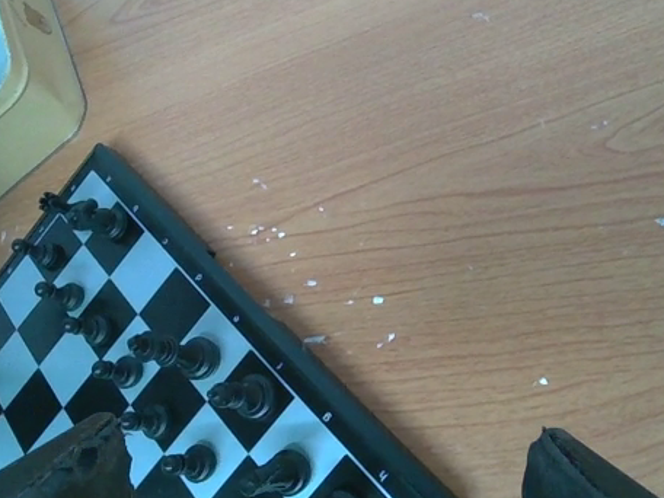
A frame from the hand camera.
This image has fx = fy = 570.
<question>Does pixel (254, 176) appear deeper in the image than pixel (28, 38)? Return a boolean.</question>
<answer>False</answer>
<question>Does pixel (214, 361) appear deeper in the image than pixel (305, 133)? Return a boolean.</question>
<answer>False</answer>
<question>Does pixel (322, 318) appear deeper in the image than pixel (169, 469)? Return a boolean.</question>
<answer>True</answer>
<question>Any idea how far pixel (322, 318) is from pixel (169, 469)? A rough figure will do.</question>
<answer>9 centimeters</answer>
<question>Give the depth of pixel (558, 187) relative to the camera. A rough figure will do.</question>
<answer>24 centimeters</answer>
